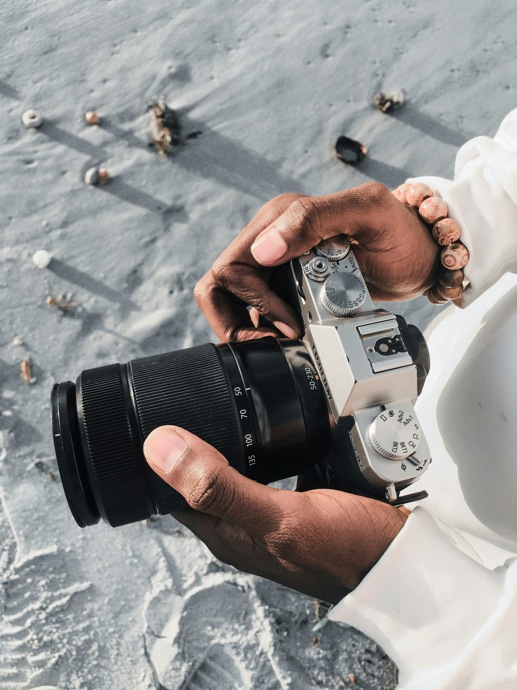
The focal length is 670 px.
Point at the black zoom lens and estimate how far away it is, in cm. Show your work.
Pixel: (198, 401)
Opposite edges: (57, 455), (322, 387)
Apparent size = √((322 − 57)² + (455 − 387)²) = 274 px
Actual size ≈ 11.4 cm
Distance = focal length × actual size / apparent size = 670 × 11.4 / 274 = 27.9 cm
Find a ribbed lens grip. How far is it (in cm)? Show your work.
Pixel: (187, 405)
Opposite edges: (176, 351), (176, 508)
Apparent size = 508 − 351 = 157 px
Actual size ≈ 6.5 cm
Distance = focal length × actual size / apparent size = 670 × 6.5 / 157 = 27.7 cm
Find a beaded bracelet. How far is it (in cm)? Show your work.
Pixel: (441, 237)
Opposite edges: (419, 182), (458, 296)
Apparent size = √((458 − 419)² + (296 − 182)²) = 120 px
Actual size ≈ 5.7 cm
Distance = focal length × actual size / apparent size = 670 × 5.7 / 120 = 31.8 cm
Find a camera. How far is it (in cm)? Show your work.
Pixel: (258, 403)
Opposite edges: (56, 455), (426, 359)
Apparent size = √((426 − 56)² + (455 − 359)²) = 382 px
Actual size ≈ 15.8 cm
Distance = focal length × actual size / apparent size = 670 × 15.8 / 382 = 27.7 cm
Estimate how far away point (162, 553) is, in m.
0.407
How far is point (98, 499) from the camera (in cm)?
27.4
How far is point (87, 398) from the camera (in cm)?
27.4
